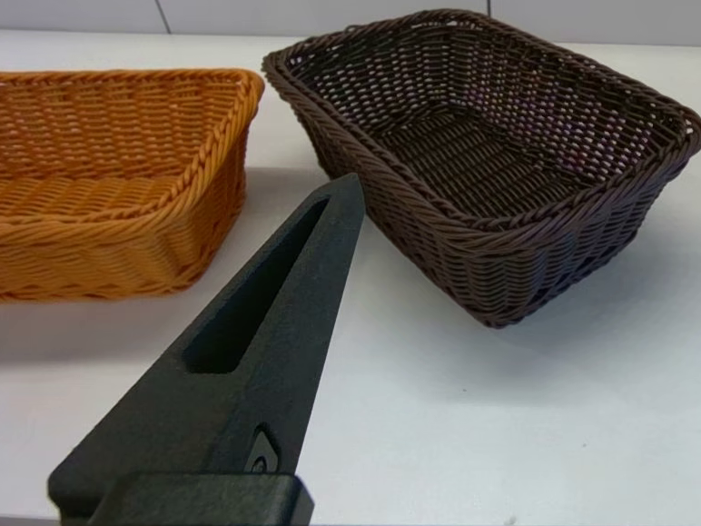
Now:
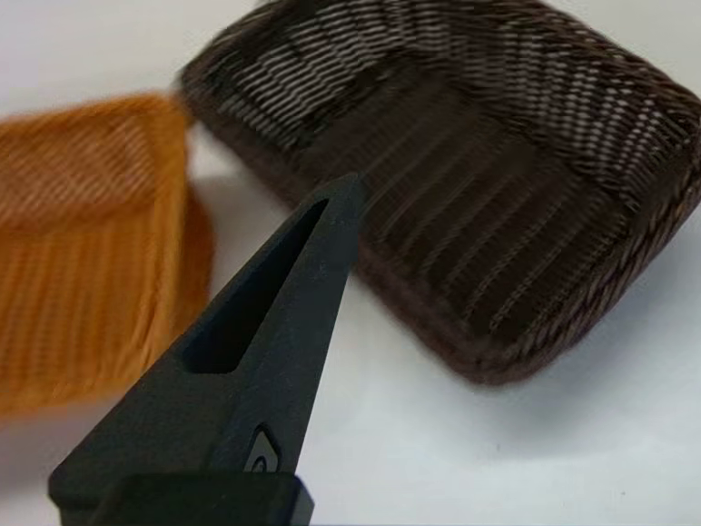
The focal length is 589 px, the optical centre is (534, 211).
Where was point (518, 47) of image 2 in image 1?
[539, 88]
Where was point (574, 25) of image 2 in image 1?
[591, 59]
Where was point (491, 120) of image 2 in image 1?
[510, 154]
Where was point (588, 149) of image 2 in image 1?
[590, 171]
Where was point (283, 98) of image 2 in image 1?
[343, 106]
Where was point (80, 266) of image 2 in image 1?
[114, 205]
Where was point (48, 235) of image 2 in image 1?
[97, 183]
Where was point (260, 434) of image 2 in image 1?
on the gripper
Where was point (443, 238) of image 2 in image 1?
hidden
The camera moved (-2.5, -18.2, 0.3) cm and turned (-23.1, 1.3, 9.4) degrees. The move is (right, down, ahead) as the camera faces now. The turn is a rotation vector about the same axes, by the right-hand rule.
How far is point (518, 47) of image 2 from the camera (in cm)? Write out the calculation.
Same point in image 1: (539, 88)
Lens distortion: small
Without the rotation = (539, 88) rotated by (23.1, -1.3, -9.4) degrees = (479, -196)
Shift in y = -196 - 47 = -243 px
Pixels from centre = -196 - 211 = -407 px
Depth = (focal length · move down - pixels from centre · move ahead) / shift = (589 · (-18.2) - (-407) · 0.3) / (-243) = (-10719.8 - (-122.1)) / (-243) = -10597.7 / (-243) = 43.6 cm
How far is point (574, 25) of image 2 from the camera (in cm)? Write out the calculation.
Same point in image 1: (591, 59)
Lens distortion: small
Without the rotation = (591, 59) rotated by (23.1, -1.3, -9.4) degrees = (535, -249)
Shift in y = -249 - 25 = -274 px
Pixels from centre = -249 - 211 = -460 px
Depth = (focal length · move down - pixels from centre · move ahead) / shift = (589 · (-18.2) - (-460) · 0.3) / (-274) = (-10719.8 - (-138)) / (-274) = -10581.8 / (-274) = 38.6 cm
